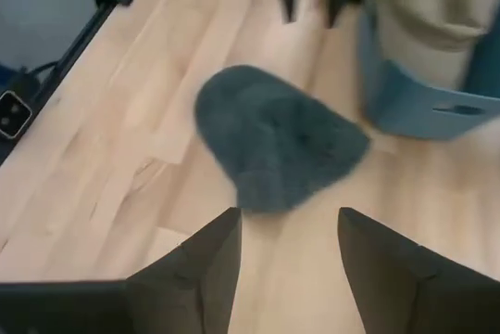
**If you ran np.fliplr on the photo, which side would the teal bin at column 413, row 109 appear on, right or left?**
left

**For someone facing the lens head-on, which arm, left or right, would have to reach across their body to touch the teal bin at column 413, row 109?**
right

